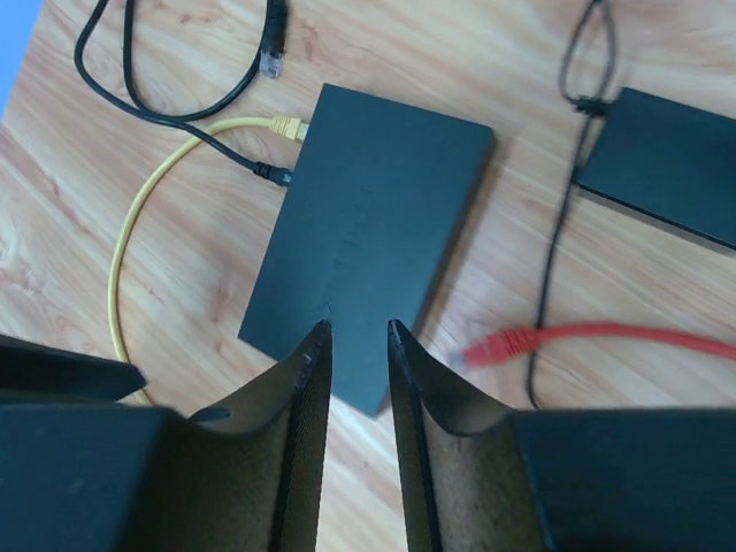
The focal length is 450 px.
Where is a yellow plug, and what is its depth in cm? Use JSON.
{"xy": [290, 127], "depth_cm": 26.4}
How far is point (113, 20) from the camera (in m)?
0.36
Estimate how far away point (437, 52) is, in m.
0.24
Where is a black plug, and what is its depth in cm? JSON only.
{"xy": [274, 25], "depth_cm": 28.1}
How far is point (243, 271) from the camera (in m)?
0.30
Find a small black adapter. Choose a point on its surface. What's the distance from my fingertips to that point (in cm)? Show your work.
Where the fingertips would meet: at (359, 335), depth: about 14.9 cm
Small black adapter: at (660, 163), depth: about 17.4 cm
Forward = object depth - fingertip depth = 17.4 - 14.9 = 2.5 cm
Right of the fingertips: about 11.9 cm
Down from the fingertips: about -6.4 cm
Total distance = sqrt(forward^2 + right^2 + down^2) = sqrt(2.5^2 + 11.9^2 + (-6.4)^2) = 13.7 cm
